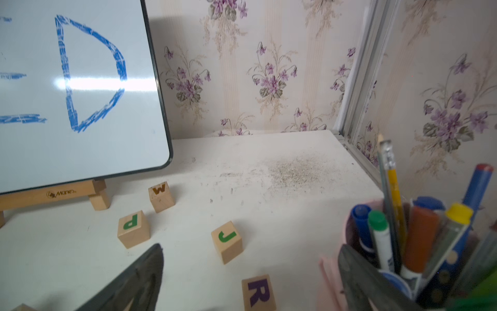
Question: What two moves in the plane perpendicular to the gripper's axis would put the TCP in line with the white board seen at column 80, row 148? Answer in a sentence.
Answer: Move the gripper 26.4 centimeters to the left and 2.4 centimeters down.

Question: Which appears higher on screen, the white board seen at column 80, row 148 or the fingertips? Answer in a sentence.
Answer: In the camera image, the white board seen at column 80, row 148 appears higher than the fingertips.

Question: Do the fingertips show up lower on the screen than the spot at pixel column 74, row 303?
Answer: No.

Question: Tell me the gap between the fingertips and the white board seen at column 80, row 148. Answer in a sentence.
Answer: I estimate 32.0 centimeters.

